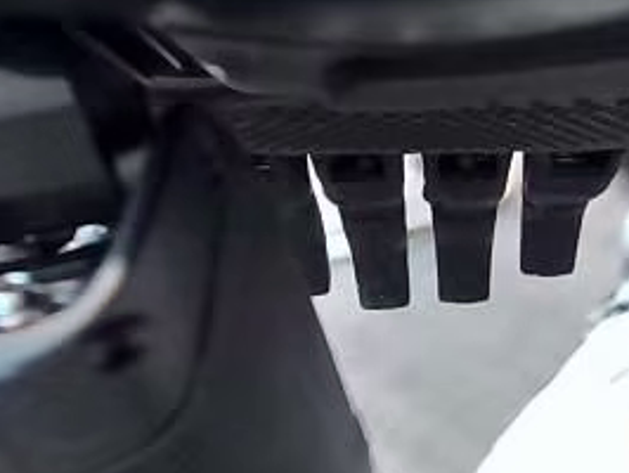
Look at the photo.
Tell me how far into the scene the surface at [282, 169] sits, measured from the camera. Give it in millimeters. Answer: 125 millimeters
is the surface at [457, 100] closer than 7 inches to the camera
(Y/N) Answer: Y
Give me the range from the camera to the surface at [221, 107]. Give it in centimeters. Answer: 8.2 centimeters
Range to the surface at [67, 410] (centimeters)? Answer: 7.8 centimeters
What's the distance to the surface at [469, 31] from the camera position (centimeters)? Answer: 6.2 centimeters
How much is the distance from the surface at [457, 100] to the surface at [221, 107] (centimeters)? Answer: 2.7 centimeters
